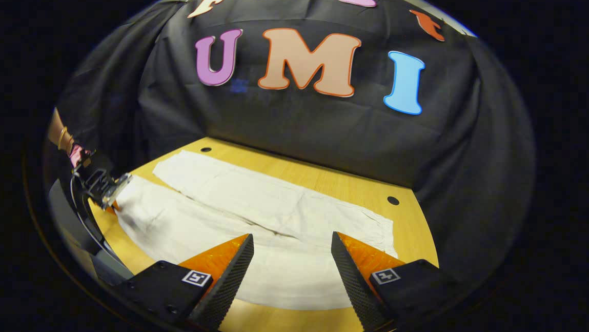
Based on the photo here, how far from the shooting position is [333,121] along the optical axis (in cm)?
56.5

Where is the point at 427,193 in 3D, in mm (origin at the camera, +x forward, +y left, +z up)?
(580, -635, -148)

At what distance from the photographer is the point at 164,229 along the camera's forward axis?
0.268 meters

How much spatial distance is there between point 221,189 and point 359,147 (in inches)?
19.97

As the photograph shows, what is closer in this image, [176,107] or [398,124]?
[398,124]

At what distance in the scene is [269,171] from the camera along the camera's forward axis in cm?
60.6

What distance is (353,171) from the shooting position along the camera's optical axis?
0.646 meters

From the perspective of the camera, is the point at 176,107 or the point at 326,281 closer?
the point at 326,281

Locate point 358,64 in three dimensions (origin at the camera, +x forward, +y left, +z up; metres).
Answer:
(0.443, -0.227, 0.403)

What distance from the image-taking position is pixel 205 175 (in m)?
0.508

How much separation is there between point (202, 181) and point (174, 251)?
0.289 m

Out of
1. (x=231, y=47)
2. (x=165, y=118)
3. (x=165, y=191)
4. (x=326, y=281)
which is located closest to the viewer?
(x=326, y=281)

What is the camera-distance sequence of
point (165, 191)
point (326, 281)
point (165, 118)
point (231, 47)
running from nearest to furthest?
point (326, 281), point (165, 191), point (231, 47), point (165, 118)

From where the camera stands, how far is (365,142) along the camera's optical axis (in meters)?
0.570

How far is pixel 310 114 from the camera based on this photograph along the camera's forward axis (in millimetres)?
570

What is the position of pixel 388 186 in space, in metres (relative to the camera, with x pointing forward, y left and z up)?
(0.606, -0.394, -0.094)

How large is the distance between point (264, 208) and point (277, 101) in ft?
1.393

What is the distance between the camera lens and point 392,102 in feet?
1.556

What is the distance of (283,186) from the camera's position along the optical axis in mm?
524

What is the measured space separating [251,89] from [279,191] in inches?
17.44

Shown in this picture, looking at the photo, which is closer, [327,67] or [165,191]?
[165,191]

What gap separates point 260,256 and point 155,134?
0.834 m

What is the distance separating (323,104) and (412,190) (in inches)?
23.11
